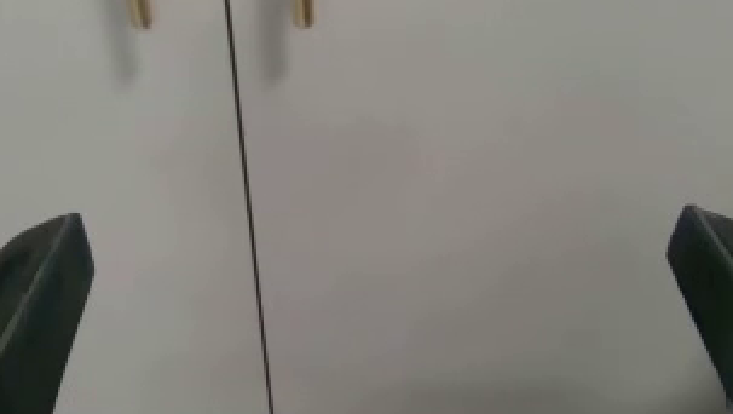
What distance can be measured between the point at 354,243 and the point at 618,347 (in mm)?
228

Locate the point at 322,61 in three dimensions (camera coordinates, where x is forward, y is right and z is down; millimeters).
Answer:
(430, -24, -77)

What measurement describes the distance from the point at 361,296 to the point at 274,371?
10.0cm

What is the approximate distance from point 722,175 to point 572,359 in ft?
0.590

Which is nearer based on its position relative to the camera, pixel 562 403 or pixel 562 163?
pixel 562 163

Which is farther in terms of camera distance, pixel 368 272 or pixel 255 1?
pixel 368 272

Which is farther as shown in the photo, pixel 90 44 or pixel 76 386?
pixel 76 386

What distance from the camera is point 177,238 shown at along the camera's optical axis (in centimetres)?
49.9

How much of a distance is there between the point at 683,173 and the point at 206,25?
29.6 centimetres

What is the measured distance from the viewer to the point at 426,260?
1.726 feet

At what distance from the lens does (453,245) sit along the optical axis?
1.706 feet

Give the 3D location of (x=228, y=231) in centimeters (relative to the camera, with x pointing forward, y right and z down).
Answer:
(49.7, -8.8, 1.6)

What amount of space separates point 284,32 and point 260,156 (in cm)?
8.0

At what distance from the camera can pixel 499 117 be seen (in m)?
0.461

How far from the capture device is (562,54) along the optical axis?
43.8cm

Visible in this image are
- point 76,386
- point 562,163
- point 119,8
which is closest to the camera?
point 119,8

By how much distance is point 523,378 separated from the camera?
0.611 metres

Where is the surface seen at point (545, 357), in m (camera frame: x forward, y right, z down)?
(0.596, 0.134, 0.114)

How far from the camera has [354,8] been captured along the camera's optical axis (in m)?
0.413

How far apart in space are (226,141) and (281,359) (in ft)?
0.639

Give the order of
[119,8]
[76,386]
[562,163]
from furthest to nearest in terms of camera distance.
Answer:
[76,386], [562,163], [119,8]

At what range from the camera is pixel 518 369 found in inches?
23.80

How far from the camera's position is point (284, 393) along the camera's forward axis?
0.604m
